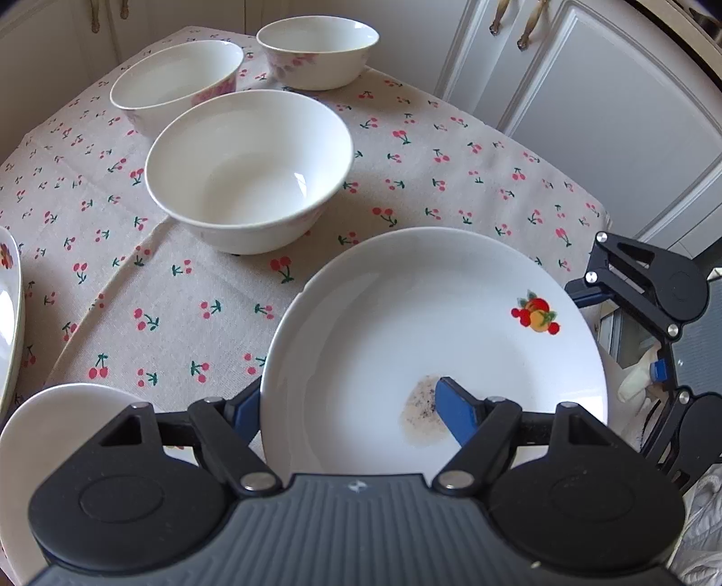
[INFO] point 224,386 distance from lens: 15.8 cm
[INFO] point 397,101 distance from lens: 27.1 cm
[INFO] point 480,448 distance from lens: 7.0 cm
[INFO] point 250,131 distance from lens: 18.6 cm
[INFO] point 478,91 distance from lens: 56.0 cm
